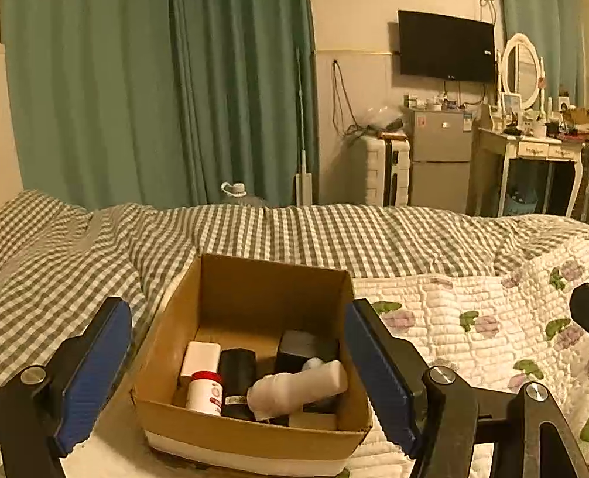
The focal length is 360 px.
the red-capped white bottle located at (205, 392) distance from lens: 0.328 meters.
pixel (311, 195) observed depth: 2.459 meters.
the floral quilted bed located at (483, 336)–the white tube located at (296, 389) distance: 0.296 meters.
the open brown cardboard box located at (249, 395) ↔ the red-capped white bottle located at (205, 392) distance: 0.043 meters.
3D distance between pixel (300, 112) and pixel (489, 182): 1.376 meters.
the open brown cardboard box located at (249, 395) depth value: 0.336 meters.
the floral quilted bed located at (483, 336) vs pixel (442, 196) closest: The floral quilted bed located at (483, 336).
